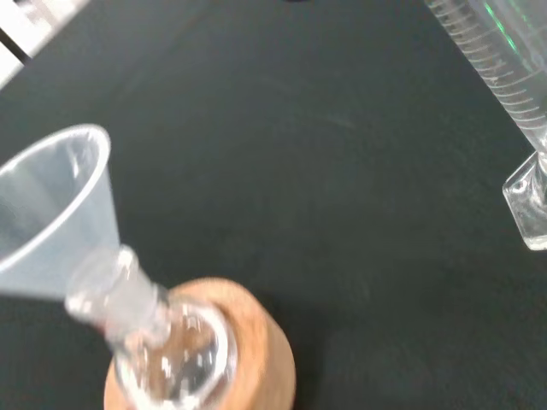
Operator: Which is at a greater distance from the camera, the funnel at column 55, row 205 or point column 69, row 217? Tell me briefly.
Robot: The funnel at column 55, row 205 is further.
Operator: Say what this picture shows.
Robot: It shows a plastic funnel, a clear glass flask on a round wooden stand and part of a clear graduated cylinder on a dark surface.
Operator: Tell me how far into the scene point column 152, row 73 sits, measured from the camera. [millimetres] Tell me briefly.
Robot: Roughly 496 millimeters.
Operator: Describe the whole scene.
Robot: A clear glass flask sits on a round wooden stand at the lower left, with a translucent funnel beside its neck. Part of a clear graduated cylinder is visible at the upper right. The dark work surface between them is mostly empty, and the picture is slightly blurry.
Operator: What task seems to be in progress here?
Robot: Someone seems to be setting up lab glassware, perhaps to pour or transfer something through a funnel.
